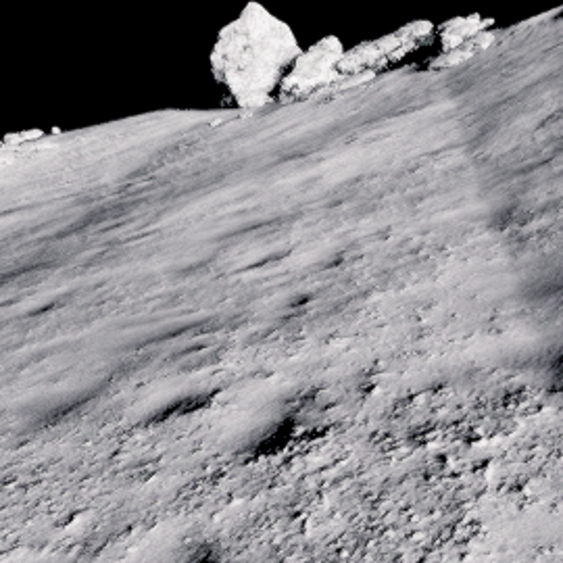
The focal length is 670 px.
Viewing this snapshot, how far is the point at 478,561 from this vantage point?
10.1 feet

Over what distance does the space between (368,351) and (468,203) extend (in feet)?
14.8

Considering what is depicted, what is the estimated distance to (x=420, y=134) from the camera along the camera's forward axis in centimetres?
1390

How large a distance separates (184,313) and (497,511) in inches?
194

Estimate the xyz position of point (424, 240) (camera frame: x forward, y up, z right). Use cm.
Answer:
(842, 43, 173)

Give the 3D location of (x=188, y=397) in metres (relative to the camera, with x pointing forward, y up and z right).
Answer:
(5.41, -0.97, -0.77)

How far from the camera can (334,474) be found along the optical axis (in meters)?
3.99

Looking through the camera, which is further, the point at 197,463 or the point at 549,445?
the point at 197,463

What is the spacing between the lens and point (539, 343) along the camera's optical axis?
521cm

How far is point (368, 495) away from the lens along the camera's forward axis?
3730 millimetres

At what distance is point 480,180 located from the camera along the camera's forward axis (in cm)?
1040

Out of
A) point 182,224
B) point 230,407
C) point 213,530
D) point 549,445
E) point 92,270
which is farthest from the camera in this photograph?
point 182,224

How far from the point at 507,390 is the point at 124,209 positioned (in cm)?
1190

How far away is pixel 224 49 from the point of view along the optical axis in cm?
2515

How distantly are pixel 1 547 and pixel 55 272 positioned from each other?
310 inches

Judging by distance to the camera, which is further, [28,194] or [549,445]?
[28,194]

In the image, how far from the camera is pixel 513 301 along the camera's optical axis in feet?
20.0

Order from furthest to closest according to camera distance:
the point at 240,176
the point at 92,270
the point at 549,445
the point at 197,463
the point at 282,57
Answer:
1. the point at 282,57
2. the point at 240,176
3. the point at 92,270
4. the point at 197,463
5. the point at 549,445

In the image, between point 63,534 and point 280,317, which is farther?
point 280,317

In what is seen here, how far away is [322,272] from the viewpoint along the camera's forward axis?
8.15m

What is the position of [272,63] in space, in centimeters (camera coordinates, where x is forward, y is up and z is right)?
(2493, 727, -36)

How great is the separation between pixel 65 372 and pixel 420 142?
29.4 ft

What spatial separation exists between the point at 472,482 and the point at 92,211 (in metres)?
13.5
